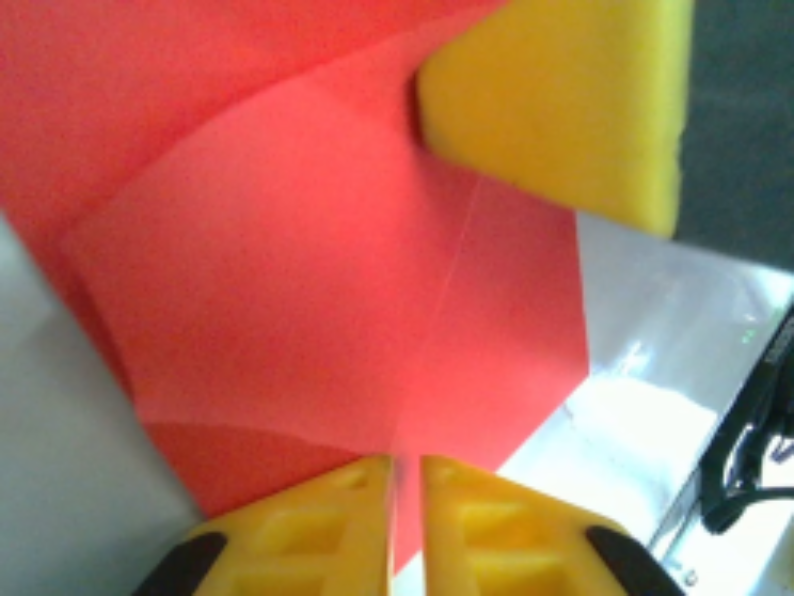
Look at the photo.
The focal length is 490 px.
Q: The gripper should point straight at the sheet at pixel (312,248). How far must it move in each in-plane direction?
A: 0.6 inches left / 1.9 inches up
